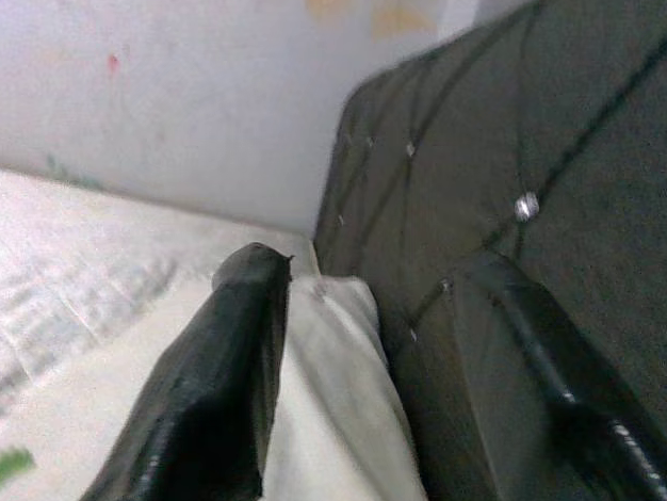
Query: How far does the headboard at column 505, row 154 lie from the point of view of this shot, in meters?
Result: 0.335 meters or so.
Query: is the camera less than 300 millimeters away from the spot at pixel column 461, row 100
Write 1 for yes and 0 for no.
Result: 0
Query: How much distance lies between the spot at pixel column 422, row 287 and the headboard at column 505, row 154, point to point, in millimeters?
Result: 158 millimeters
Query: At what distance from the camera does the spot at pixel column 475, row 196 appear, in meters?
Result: It's 0.367 meters away.
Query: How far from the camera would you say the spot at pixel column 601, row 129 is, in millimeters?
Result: 243 millimeters or so.
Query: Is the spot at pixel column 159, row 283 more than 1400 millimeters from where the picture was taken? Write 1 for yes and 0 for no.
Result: 0
